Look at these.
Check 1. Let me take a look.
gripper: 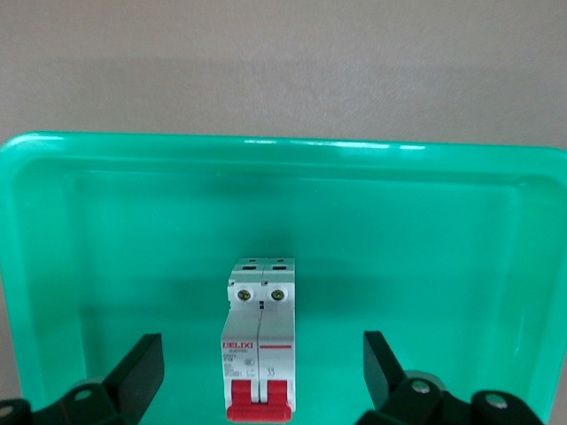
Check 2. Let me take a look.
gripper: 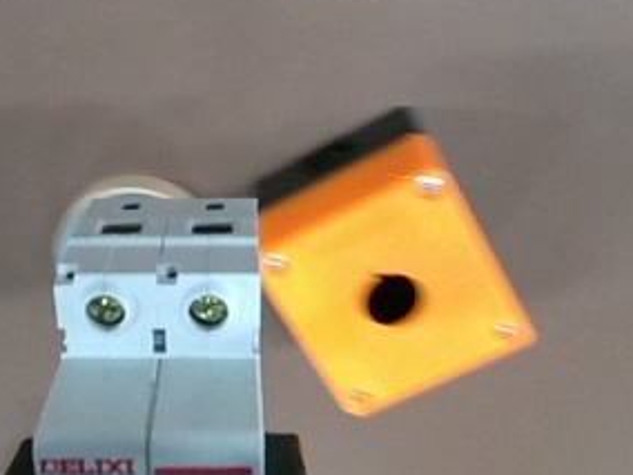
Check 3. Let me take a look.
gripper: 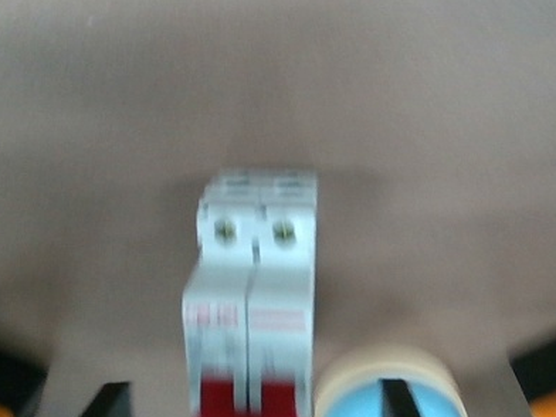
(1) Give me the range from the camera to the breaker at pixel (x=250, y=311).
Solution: Approximately 15.1 cm
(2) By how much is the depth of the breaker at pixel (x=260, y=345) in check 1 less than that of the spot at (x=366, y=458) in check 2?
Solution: 25.9 cm
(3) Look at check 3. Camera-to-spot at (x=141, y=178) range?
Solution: Approximately 20.8 cm
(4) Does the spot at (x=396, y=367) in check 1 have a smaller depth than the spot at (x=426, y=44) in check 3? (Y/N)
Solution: Y
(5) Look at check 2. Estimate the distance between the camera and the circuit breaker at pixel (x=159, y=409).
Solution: Approximately 13.9 cm
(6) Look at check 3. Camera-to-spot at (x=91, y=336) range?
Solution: Approximately 23.8 cm
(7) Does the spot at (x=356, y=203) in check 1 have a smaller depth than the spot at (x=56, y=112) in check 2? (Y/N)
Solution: Y
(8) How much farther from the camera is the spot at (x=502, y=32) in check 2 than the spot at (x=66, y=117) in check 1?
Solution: 12.5 cm
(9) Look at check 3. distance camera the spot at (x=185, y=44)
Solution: Approximately 18.7 cm
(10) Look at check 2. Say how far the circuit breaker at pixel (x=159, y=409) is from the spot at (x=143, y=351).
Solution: Approximately 1.4 cm
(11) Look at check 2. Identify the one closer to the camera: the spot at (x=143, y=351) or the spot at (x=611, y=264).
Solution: The spot at (x=143, y=351)
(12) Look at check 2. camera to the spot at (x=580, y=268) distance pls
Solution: Approximately 37.9 cm
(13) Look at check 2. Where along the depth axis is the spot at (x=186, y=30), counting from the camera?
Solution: Approximately 31.9 cm
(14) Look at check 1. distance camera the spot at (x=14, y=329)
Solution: Approximately 20.7 cm
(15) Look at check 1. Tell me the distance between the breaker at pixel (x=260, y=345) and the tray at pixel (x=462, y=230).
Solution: Approximately 14.2 cm
